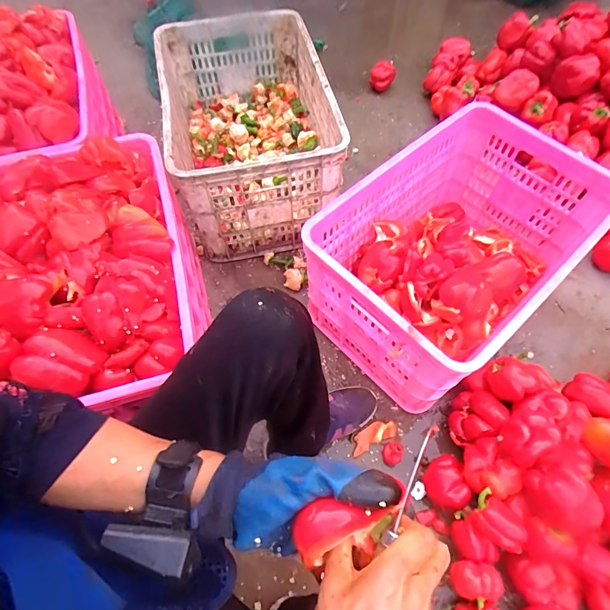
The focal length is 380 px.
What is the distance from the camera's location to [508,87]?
108.1cm

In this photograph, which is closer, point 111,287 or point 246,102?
point 111,287

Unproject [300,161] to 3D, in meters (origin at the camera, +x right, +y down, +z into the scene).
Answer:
(-0.008, -0.275, 0.749)

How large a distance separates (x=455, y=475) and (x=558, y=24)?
129.9cm

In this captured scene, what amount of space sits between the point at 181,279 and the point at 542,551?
2.272 feet

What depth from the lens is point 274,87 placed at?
109.4 centimetres

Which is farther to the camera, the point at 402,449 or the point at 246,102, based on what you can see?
the point at 246,102

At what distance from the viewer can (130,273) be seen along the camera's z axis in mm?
569

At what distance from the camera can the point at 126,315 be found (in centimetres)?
54.3

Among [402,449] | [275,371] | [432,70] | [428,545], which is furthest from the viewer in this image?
[432,70]

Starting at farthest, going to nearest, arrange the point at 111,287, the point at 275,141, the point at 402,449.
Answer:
1. the point at 275,141
2. the point at 402,449
3. the point at 111,287

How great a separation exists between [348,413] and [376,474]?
1.514 ft

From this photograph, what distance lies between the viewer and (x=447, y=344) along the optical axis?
727 millimetres

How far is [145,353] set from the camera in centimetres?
54.4

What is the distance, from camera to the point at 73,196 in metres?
0.619

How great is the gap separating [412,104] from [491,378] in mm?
954

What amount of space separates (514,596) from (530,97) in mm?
1162

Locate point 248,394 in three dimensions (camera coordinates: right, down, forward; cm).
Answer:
(-5.8, 9.2, 39.3)

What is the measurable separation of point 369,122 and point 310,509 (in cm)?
119.6

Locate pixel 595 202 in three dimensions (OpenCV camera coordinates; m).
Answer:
(0.569, -0.199, 0.743)

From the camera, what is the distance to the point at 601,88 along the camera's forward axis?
1004 mm

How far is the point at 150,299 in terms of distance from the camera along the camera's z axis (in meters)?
0.574

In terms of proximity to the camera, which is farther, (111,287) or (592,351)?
(592,351)
